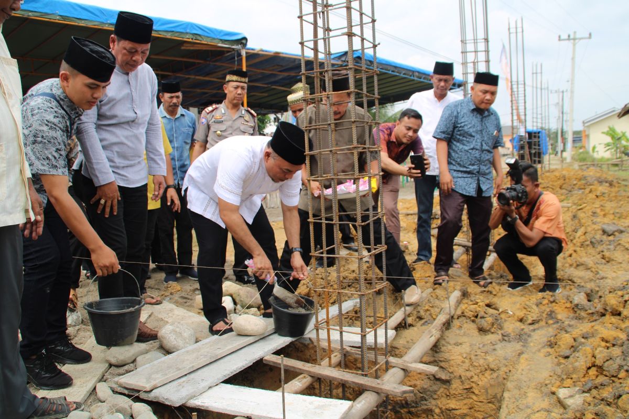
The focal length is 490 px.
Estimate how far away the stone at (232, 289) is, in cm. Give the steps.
Endpoints: (222, 287), (241, 287)
Physical span ≈ 17.3 cm
Span in the image = 241 - 222 = 19 px
Depth = focal length × physical span / span in the image = 490 × 17.3 / 19 = 446.2 cm
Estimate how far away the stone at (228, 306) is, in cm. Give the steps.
Endpoints: (224, 296), (231, 314)
Physical span ≈ 16.5 cm
Span in the image = √((231 - 224)² + (314 - 296)²) = 19 px
Depth = focal length × physical span / span in the image = 490 × 16.5 / 19 = 425.5 cm
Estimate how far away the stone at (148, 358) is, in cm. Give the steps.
Endpoints: (135, 365), (163, 353)
Physical span ≈ 18.4 cm
Span in the image = √((163 - 135)² + (365 - 353)²) = 30 px
Depth = focal length × physical span / span in the image = 490 × 18.4 / 30 = 300.5 cm
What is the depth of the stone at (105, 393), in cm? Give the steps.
Endpoints: (96, 383), (108, 398)
Physical span ≈ 9.9 cm
Span in the image = √((108 - 96)² + (398 - 383)²) = 19 px
Depth = focal length × physical span / span in the image = 490 × 9.9 / 19 = 255.3 cm
